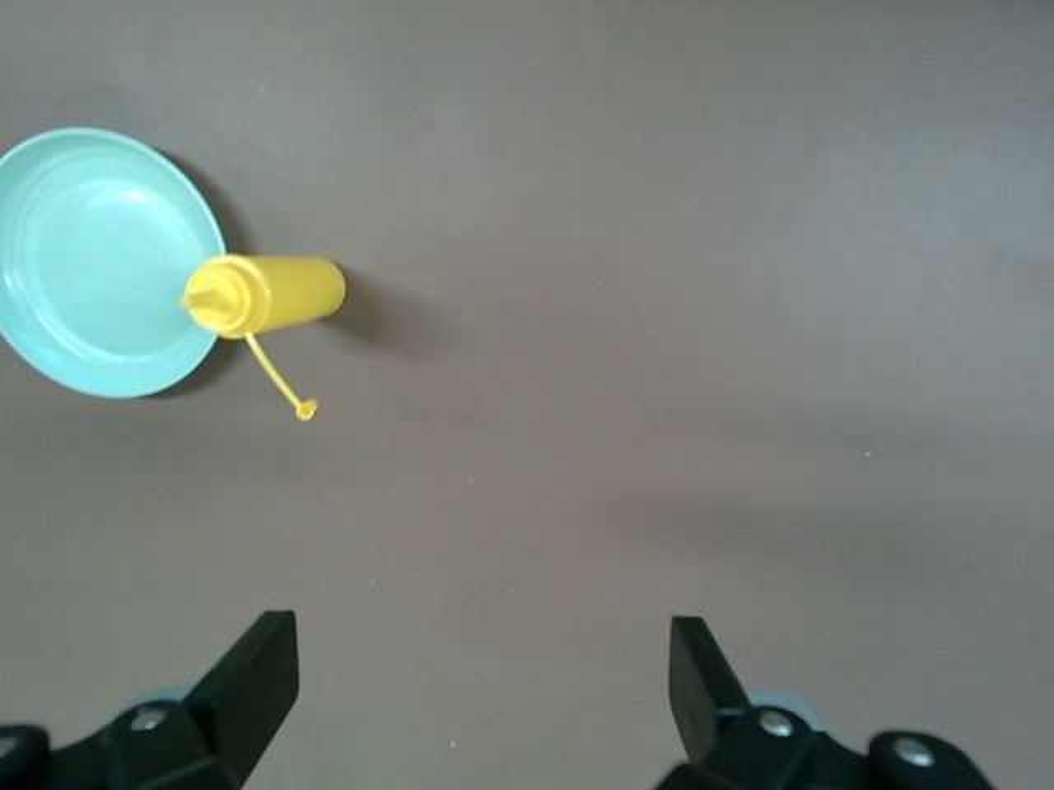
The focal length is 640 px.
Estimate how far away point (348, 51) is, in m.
0.457
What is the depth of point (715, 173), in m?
0.465
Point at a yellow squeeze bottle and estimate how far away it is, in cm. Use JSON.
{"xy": [239, 297], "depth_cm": 35.2}
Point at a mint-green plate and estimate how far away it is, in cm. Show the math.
Location: (107, 229)
Edges: (111, 132), (111, 395)
Apparent size = 395 − 132 = 263 px
Actual size ≈ 19.8 cm
Depth = focal length × actual size ÷ apparent size = 640 × 19.8 ÷ 263 = 48.2 cm
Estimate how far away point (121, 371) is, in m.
0.506
